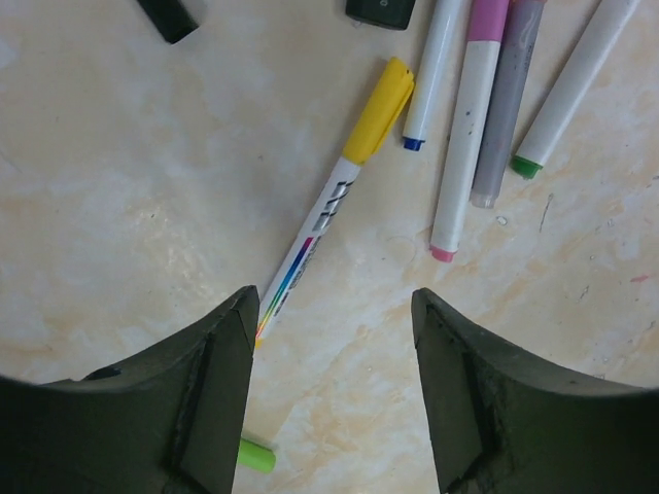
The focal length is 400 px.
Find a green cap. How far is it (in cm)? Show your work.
Position in the image: (525, 167)
Edges: (512, 162), (535, 173)
Apparent size = sqrt((535 - 512)^2 + (173 - 162)^2) = 25 px
Actual size: about 1.1 cm
Depth = focal length * actual size / apparent size = 400 * 1.1 / 25 = 17.6 cm
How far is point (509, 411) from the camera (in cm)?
6.4
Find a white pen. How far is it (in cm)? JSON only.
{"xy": [417, 117], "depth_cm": 16.1}
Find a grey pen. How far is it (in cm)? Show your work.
Position in the image: (525, 14)
Edges: (491, 98), (520, 105)
Apparent size = sqrt((520 - 491)^2 + (105 - 98)^2) = 30 px
Actual size: about 1.2 cm
Depth = focal length * actual size / apparent size = 400 * 1.2 / 30 = 16.0 cm
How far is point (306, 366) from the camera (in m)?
0.21
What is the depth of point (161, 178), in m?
0.17
